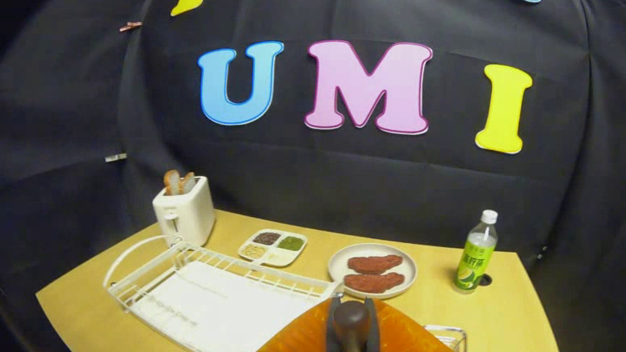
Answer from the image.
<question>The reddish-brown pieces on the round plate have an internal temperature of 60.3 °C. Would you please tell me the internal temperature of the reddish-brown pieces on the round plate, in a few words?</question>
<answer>It is 60.3 °C</answer>
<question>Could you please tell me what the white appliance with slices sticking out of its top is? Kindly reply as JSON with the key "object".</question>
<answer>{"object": "toaster"}</answer>
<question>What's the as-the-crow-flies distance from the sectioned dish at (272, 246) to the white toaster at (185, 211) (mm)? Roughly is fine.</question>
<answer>231 mm</answer>
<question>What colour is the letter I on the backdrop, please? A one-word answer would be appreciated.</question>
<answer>Yellow</answer>
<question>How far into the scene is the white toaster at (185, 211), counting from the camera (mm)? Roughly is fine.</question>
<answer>558 mm</answer>
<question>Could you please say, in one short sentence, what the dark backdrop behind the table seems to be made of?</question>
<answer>The backdrop seems to be made of fabric.</answer>
